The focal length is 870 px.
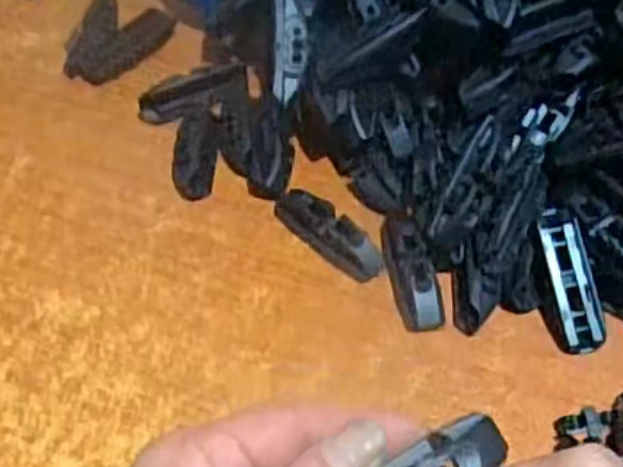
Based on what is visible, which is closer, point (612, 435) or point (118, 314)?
point (612, 435)

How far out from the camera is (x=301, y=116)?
0.536 m

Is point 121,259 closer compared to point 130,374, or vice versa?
point 130,374

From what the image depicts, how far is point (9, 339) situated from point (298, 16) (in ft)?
0.813

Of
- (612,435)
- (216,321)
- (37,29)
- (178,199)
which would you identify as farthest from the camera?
(37,29)

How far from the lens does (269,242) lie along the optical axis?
19.26 inches

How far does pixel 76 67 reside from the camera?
581mm

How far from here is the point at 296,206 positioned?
49.2 centimetres

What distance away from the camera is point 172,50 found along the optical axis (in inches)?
23.56

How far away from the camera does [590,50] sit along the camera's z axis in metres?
0.467

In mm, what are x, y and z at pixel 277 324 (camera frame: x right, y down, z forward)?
(-17, 47, 455)

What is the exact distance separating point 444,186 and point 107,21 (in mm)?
278

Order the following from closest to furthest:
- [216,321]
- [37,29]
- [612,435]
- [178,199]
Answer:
1. [612,435]
2. [216,321]
3. [178,199]
4. [37,29]

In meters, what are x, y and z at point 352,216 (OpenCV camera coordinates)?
(0.023, -0.009, 0.494)

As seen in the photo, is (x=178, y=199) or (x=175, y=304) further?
(x=178, y=199)

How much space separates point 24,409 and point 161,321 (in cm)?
7.8

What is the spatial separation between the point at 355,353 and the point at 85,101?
25.7cm

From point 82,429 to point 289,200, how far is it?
16.7cm

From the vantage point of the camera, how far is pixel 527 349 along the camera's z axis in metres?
0.438

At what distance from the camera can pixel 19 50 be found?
602 millimetres

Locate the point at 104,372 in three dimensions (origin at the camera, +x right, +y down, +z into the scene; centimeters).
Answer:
(-10.3, 6.9, 43.7)

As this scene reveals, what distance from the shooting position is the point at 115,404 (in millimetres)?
426

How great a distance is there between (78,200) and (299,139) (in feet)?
0.447
